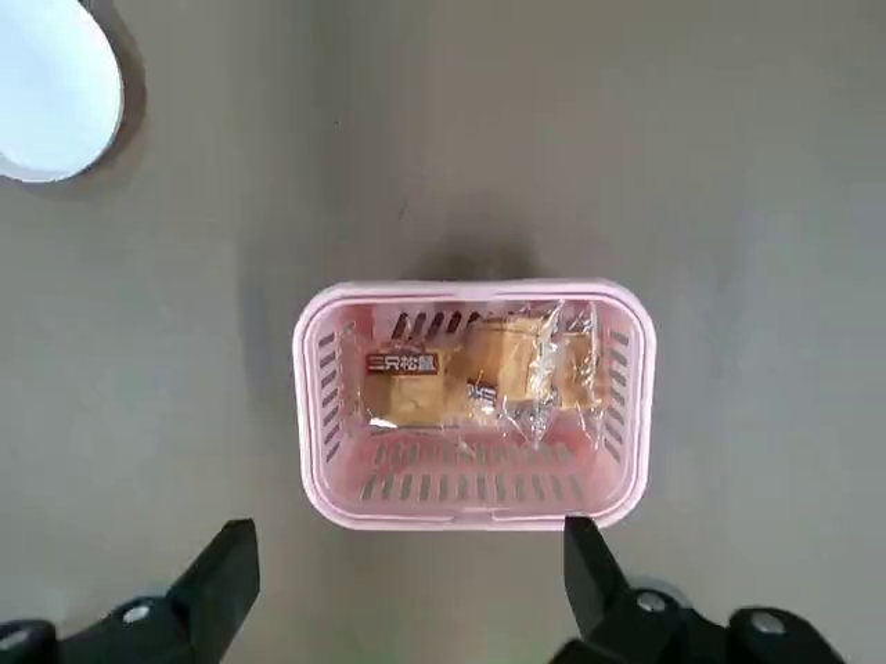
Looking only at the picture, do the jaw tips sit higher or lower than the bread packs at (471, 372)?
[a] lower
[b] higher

a

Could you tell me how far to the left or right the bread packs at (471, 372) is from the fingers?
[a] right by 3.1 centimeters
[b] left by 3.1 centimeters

a

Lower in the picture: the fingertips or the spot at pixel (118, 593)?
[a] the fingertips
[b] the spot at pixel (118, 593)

b

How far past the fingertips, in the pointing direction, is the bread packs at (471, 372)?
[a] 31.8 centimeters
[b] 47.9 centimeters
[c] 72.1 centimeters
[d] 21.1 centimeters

a

